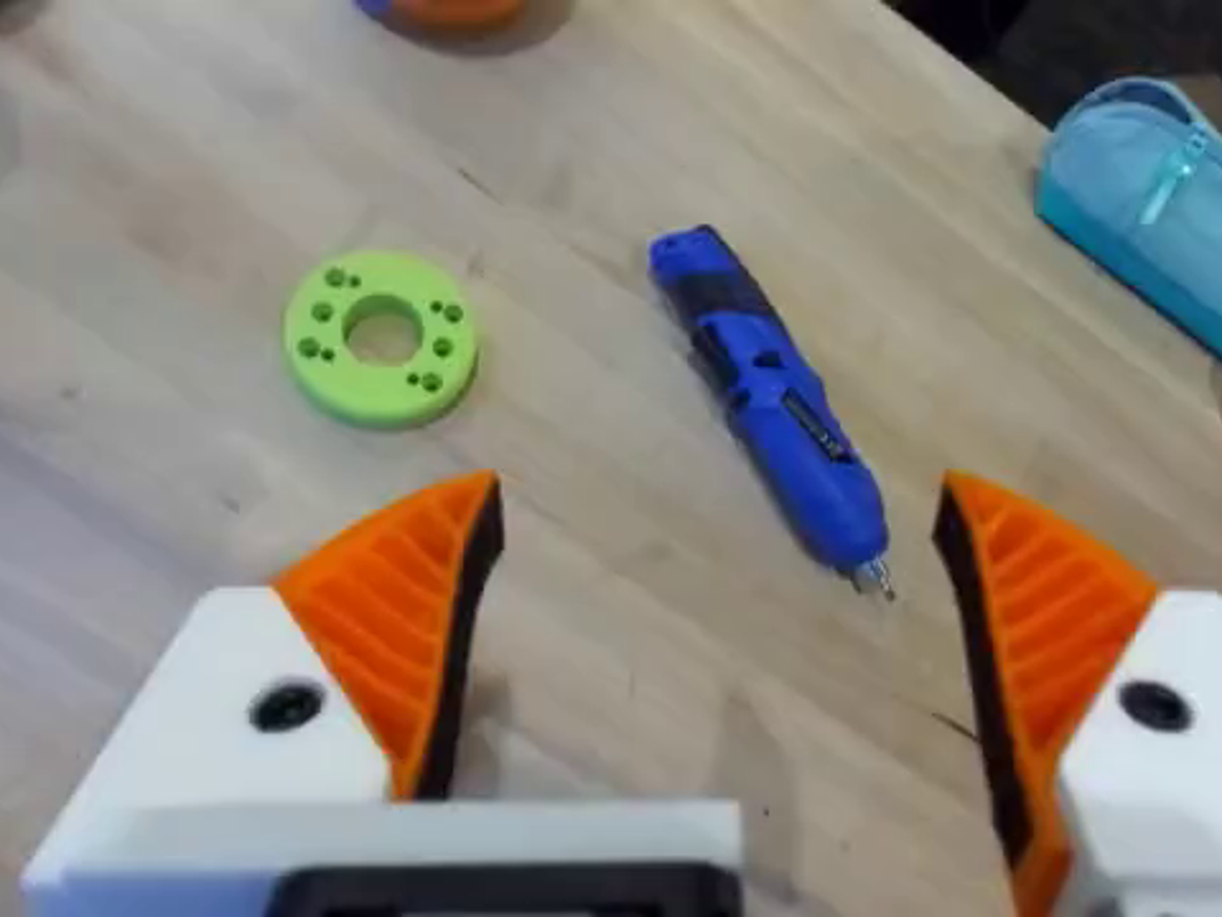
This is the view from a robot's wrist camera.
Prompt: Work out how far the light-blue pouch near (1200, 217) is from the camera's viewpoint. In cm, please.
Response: approximately 60.4 centimeters

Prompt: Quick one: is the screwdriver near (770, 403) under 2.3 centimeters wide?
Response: no

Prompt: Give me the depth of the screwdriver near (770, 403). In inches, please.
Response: approximately 18.7 inches

